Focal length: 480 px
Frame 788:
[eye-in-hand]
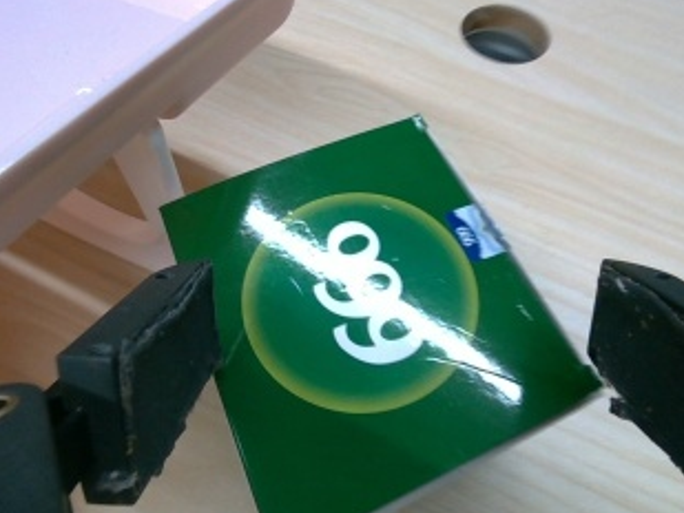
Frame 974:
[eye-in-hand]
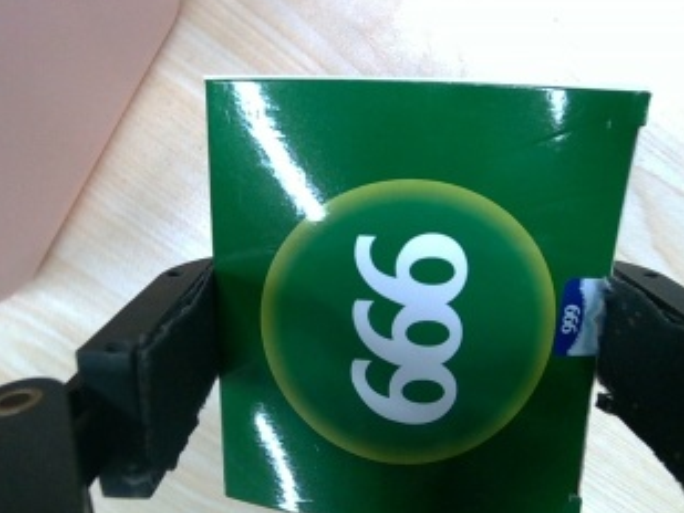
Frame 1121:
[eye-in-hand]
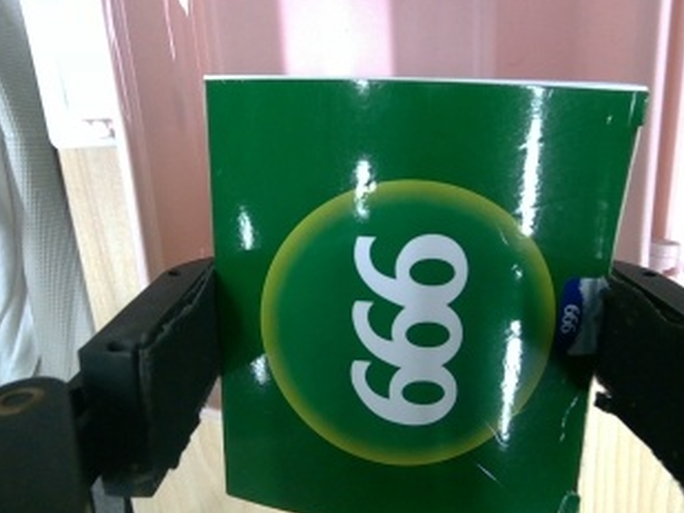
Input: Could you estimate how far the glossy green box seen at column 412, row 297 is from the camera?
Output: The glossy green box seen at column 412, row 297 has a depth from the camera of 8.3 cm.
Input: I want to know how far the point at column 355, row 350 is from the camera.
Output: The camera sees the point at column 355, row 350 at a depth of 8.7 cm.
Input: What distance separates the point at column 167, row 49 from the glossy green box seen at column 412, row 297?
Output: Measured in 3D, the distance from the point at column 167, row 49 to the glossy green box seen at column 412, row 297 is 20.6 cm.
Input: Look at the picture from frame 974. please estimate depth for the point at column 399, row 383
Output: The depth of the point at column 399, row 383 is 8.8 cm.
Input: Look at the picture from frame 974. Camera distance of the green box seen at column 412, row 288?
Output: The camera sees the green box seen at column 412, row 288 at a depth of 8.4 cm.
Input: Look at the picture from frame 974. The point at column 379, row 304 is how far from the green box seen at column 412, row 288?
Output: The 3D distance between the green box seen at column 412, row 288 and the point at column 379, row 304 comes to 0.6 cm.
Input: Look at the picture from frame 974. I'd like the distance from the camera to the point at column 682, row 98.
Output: The depth of the point at column 682, row 98 is 16.1 cm.
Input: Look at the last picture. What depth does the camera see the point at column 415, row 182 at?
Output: The camera sees the point at column 415, row 182 at a depth of 7.9 cm.
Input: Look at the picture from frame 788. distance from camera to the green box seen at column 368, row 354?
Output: The camera sees the green box seen at column 368, row 354 at a depth of 10.0 cm.
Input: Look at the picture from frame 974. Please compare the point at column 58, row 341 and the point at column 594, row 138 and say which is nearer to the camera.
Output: Checking the point at column 58, row 341 against the point at column 594, row 138, the one with less depth is the point at column 594, row 138.
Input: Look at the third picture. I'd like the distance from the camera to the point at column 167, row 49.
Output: The photo places the point at column 167, row 49 at a depth of 23.1 cm.
